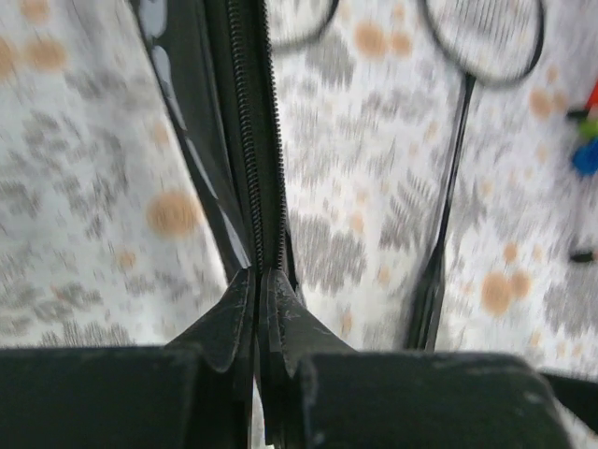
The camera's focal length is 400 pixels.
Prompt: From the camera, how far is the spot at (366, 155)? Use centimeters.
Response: 41.9 centimeters.

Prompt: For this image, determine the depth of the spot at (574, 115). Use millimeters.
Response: 563 millimeters.

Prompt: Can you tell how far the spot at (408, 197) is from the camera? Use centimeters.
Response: 43.4 centimeters.

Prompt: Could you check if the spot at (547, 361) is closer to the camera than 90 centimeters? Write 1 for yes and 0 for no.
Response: 1

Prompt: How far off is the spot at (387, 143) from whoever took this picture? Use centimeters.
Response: 43.2 centimeters.

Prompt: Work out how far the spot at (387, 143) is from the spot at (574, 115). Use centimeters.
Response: 31.1 centimeters.

